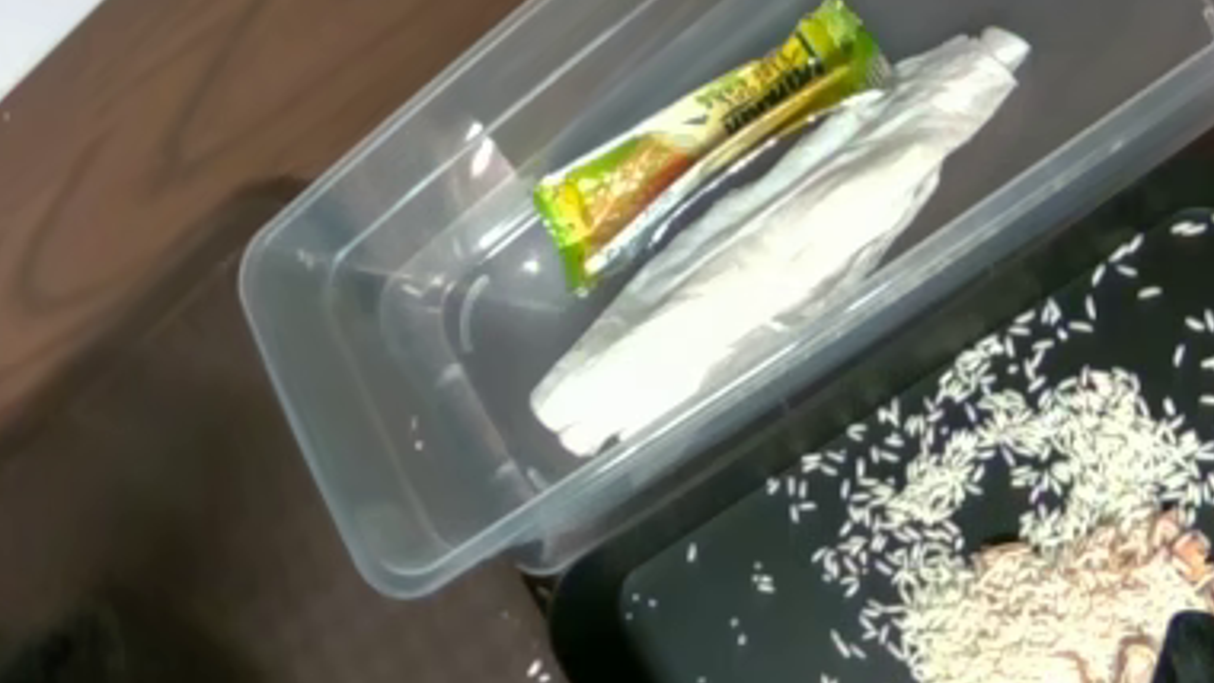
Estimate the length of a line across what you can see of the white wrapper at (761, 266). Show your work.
Actual size: about 19.7 cm
Edges: (553, 432), (1021, 62)
Apparent size = sqrt((1021 - 553)^2 + (432 - 62)^2) = 597 px
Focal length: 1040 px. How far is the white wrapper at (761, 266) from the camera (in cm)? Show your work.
Distance = focal length * actual size / apparent size = 1040 * 19.7 / 597 = 34.3 cm
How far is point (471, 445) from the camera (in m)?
0.40
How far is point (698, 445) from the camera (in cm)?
36.3
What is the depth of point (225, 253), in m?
0.47
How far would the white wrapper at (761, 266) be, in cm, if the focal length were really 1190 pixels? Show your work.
Distance = focal length * actual size / apparent size = 1190 * 19.7 / 597 = 39.3 cm
